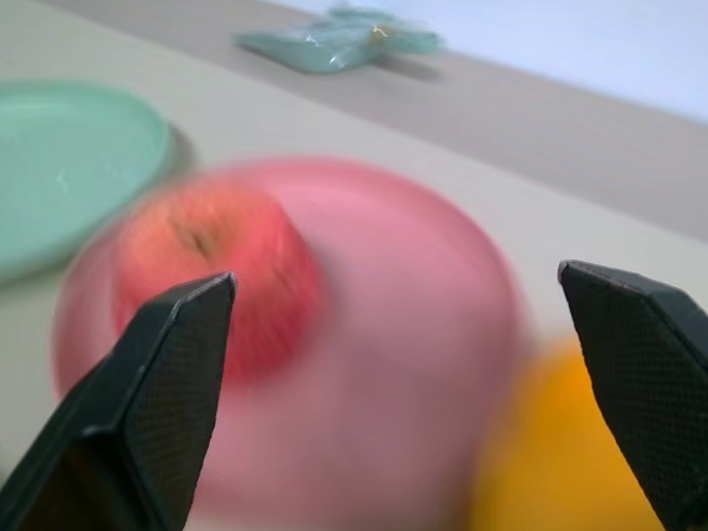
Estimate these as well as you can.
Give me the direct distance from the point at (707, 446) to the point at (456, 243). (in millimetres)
184 millimetres
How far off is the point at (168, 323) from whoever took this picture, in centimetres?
7.0 centimetres
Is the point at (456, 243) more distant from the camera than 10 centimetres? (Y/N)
Y
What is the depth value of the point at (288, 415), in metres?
0.170 metres
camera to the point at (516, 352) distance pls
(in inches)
7.4 inches
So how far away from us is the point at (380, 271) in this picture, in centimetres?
22.8 centimetres
